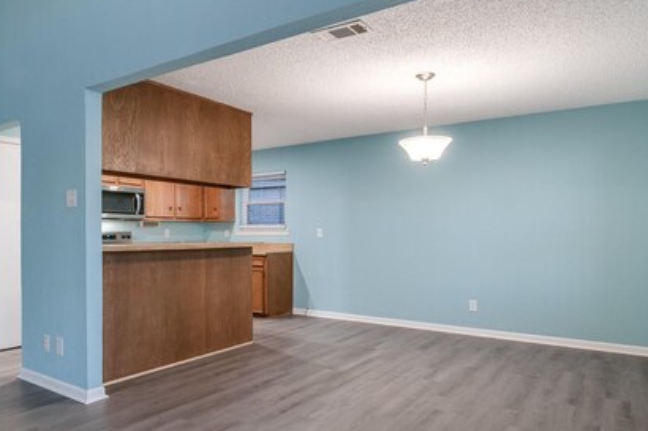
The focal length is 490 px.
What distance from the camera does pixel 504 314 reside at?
17.8 feet

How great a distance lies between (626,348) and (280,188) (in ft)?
14.9

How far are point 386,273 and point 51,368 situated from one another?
13.0 feet

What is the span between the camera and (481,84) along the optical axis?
4.34m

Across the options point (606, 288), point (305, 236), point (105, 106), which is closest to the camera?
point (105, 106)

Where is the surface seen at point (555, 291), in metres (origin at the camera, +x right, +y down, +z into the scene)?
(2.33, 0.78, 5.20)

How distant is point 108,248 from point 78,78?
121 centimetres

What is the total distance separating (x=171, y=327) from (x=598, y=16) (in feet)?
12.2

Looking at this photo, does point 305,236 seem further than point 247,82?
Yes

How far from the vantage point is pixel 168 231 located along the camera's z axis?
22.5 feet

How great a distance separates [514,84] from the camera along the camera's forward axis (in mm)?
4366

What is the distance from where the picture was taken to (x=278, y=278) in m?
6.68

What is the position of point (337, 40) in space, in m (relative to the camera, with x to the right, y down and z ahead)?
(0.07, -1.15, 3.29)

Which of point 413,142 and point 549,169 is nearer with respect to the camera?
point 413,142

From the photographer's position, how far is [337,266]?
21.6ft

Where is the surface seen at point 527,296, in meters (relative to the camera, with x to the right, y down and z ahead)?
(2.11, 0.86, 5.33)

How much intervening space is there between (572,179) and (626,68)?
1.42m

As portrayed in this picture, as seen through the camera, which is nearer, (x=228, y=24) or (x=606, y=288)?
(x=228, y=24)

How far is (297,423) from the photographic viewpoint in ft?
9.42

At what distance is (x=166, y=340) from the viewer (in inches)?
156

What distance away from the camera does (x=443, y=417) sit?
3075mm

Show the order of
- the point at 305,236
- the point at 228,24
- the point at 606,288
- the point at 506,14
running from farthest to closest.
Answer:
the point at 305,236, the point at 606,288, the point at 506,14, the point at 228,24

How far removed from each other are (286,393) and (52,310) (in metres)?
1.80
